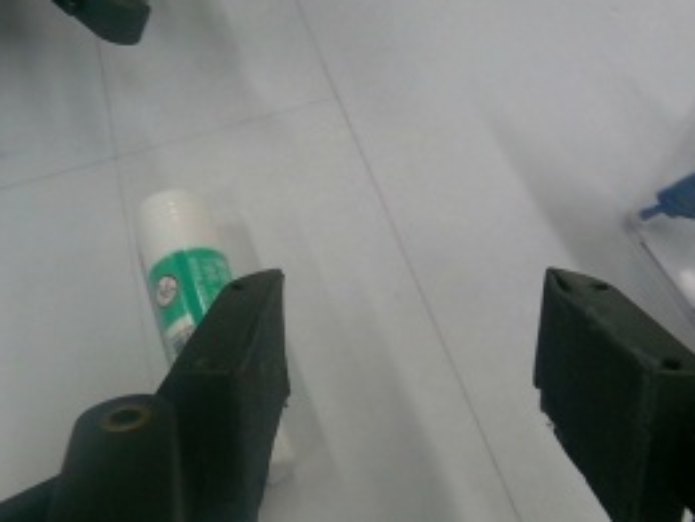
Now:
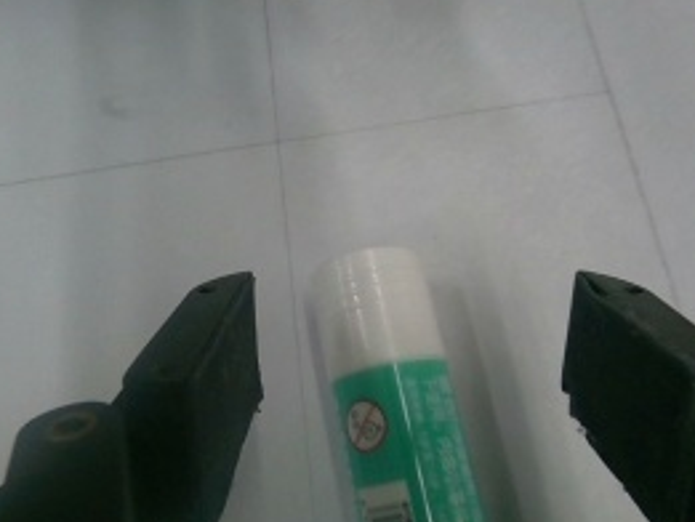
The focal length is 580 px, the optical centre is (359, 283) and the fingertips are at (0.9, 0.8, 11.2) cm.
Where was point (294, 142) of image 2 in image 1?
[127, 157]
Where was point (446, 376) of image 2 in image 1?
[221, 259]
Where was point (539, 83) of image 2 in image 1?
[291, 98]
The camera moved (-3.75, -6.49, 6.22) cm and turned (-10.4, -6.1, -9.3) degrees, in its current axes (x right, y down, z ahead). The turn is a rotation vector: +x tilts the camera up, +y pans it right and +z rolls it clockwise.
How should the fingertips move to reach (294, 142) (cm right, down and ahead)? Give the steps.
In image 1: (127, 157)
Lens distortion: small
With the camera's turn undone = (127, 157) rotated by (10.4, 6.1, 9.3) degrees = (216, 15)
Disparity in y = 15 − 142 = -127 px
Pixels from centre = 15 − 283 = -268 px
Depth = (focal length × move down − pixels from centre × move ahead) ÷ disparity = (580 × (-6.49) − (-268) × 6.22) ÷ (-127) = (-3764.2 − (-1666.96)) ÷ (-127) = -2097.24 ÷ (-127) = 16.5 cm
Right of the camera = (x − centre x) × depth ÷ focal length = (294 − 359) × 16.5 ÷ 580 = -1.8 cm
Down from the camera = (y − centre y) × depth ÷ focal length = (142 − 283) × 16.5 ÷ 580 = -4.0 cm
Offset = (right, down, depth) − fingertips = (-1.8, -4.0, 16.5) − (0.9, 0.8, 11.2) = (-2.7, -4.8, 5.3) cm
If I closed now, would that point be between the fingertips? no
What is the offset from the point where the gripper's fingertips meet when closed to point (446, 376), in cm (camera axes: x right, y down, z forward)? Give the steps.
In image 1: (221, 259)
Lens distortion: small
With the camera's turn undone = (221, 259) rotated by (10.4, 6.1, 9.3) degrees = (296, 136)
Disparity in y = 136 − 376 = -240 px
Pixels from centre = 136 − 283 = -147 px
Depth = (focal length × move down − pixels from centre × move ahead) ÷ disparity = (580 × (-6.49) − (-147) × 6.22) ÷ (-240) = (-3764.2 − (-914.34)) ÷ (-240) = -2849.86 ÷ (-240) = 11.9 cm
Right of the camera = (x − centre x) × depth ÷ focal length = (446 − 359) × 11.9 ÷ 580 = 1.8 cm
Down from the camera = (y − centre y) × depth ÷ focal length = (376 − 283) × 11.9 ÷ 580 = 1.9 cm
Offset = (right, down, depth) − fingertips = (1.8, 1.9, 11.9) − (0.9, 0.8, 11.2) = (0.9, 1.1, 0.7) cm
If I closed now, would that point be between the fingertips? maybe
